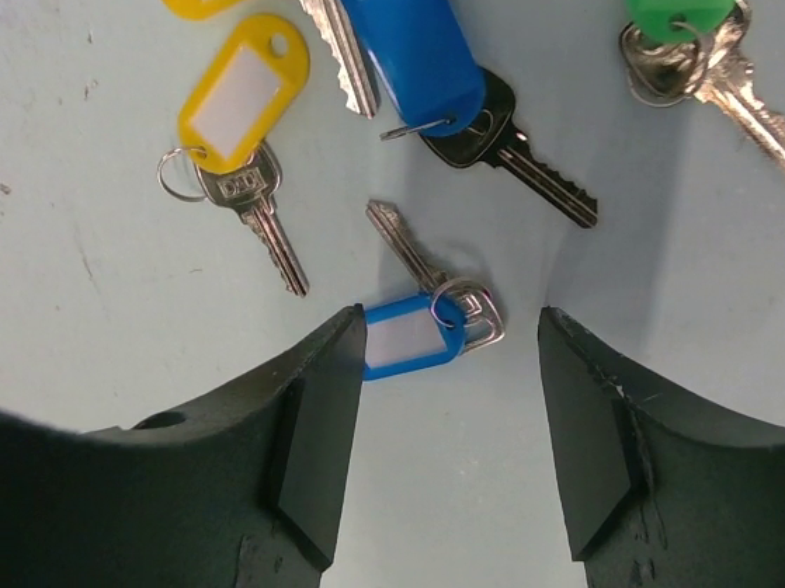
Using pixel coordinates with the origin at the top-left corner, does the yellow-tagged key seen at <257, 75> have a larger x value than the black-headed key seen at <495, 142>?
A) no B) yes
A)
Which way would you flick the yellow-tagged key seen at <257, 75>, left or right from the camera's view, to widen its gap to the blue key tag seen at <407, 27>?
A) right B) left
B)
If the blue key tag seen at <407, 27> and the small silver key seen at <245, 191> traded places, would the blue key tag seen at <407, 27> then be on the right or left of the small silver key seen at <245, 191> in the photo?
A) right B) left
B)
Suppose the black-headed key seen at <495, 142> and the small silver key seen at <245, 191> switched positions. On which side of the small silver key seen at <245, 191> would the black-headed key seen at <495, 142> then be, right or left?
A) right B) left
B)
